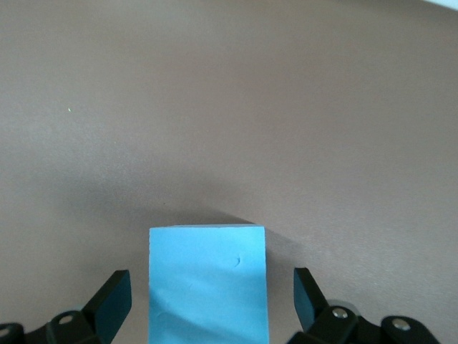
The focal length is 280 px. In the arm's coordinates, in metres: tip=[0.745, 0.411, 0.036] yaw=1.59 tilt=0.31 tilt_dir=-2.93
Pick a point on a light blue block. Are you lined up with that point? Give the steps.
Light blue block: pixel (208, 283)
Going straight down, the gripper lands at: (212, 274)
Error right in the picture ≈ 0.002 m
Error up in the picture ≈ 0.000 m
Picture right, in the arm's axes = (cos(yaw), sin(yaw)) = (cos(1.59), sin(1.59)) = (-0.019, 1.000)
Picture up, in the arm's axes = (-sin(yaw), cos(yaw)) = (-1.000, -0.019)
Move = error right * picture right + error up * picture up = 0.002 * (-0.019, 1.000) + 0.000 * (-1.000, -0.019) = (0.000, 0.002) m
Goal = tip + move = (0.745, 0.411) + (0.000, 0.002) = (0.745, 0.413) m
Length of the move = sqrt(0.000^2 + 0.002^2) = 0.002 m
Lined up (within 0.02 m)? 0.002 < 0.02, so yes
